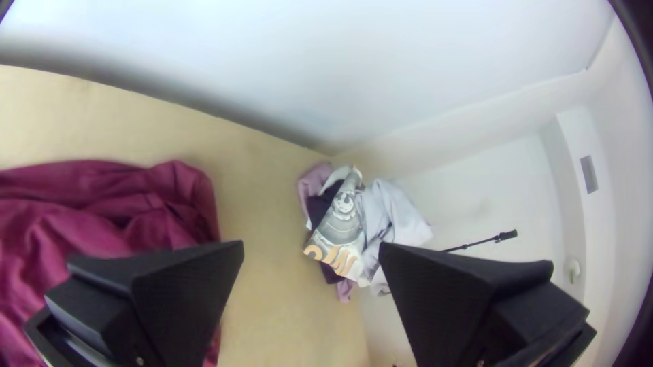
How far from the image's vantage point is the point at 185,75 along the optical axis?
357 mm

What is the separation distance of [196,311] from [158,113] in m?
0.296

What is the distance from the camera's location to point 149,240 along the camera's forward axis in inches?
7.89

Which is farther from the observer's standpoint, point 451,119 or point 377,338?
point 451,119

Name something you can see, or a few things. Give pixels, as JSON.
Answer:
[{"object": "shirt", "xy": [102, 211]}]

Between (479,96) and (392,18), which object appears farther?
(479,96)

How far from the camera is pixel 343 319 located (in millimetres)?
491

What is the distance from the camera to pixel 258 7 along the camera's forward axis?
26.6 cm

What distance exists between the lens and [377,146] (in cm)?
95.4

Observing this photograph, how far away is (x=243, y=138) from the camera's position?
0.394 m

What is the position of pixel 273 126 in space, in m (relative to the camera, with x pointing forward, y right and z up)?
(0.639, -0.104, 0.174)

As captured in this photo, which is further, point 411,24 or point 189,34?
point 411,24

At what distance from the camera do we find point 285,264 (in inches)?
15.50

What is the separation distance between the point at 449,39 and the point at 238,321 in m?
0.656

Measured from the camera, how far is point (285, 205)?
1.446 ft

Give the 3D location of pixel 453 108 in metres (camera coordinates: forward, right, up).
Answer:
(0.701, 0.519, 0.288)

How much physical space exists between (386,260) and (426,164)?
4.851ft

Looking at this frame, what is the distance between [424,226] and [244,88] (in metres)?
0.465
